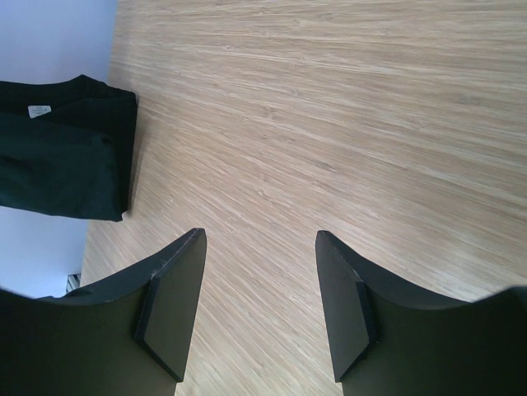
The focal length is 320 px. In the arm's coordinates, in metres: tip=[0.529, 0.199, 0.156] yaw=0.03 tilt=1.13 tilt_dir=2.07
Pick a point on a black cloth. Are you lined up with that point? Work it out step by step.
Black cloth: pixel (67, 157)
Spot straight below the gripper: (384, 230)
Error right in the image: about -0.432 m
Error up in the image: about 0.096 m
Image right, in the arm's axes = (cos(yaw), sin(yaw)) = (cos(0.03), sin(0.03)) = (1.000, 0.030)
Image up, in the arm's axes = (-sin(yaw), cos(yaw)) = (-0.030, 1.000)
Move = error right * image right + error up * image up = -0.432 * (1.000, 0.030) + 0.096 * (-0.030, 1.000) = (-0.435, 0.083) m
New position = tip + move = (0.529, 0.199) + (-0.435, 0.083) = (0.094, 0.282) m
Length of the move = sqrt((-0.435)^2 + 0.083^2) = 0.443 m
Lined up (within 0.02 m)? 0.443 >= 0.02, so no
